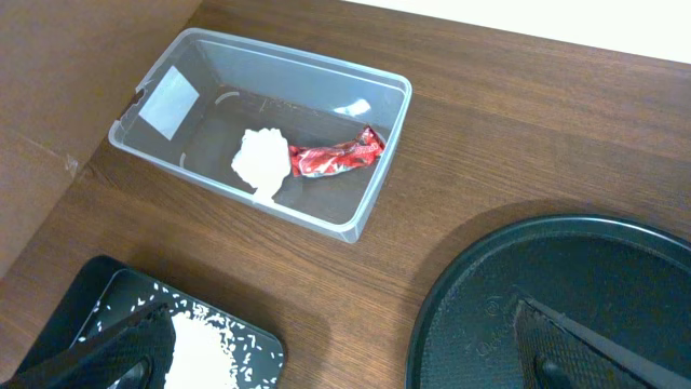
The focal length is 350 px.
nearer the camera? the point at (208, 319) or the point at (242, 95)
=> the point at (208, 319)
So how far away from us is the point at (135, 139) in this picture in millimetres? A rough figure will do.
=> 437 mm
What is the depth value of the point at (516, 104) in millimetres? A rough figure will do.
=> 463 mm
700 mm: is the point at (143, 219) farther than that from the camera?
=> no
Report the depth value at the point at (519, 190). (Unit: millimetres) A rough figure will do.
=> 417 mm
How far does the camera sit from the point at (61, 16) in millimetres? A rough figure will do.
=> 435 mm
